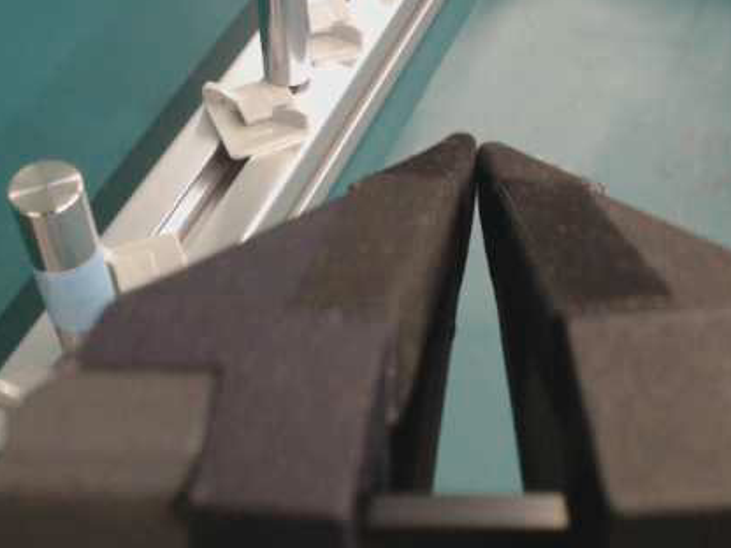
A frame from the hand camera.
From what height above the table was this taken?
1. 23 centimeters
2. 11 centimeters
1

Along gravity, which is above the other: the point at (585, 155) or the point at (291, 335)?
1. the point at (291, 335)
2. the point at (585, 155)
1

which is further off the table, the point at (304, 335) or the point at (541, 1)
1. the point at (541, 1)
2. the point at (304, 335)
2

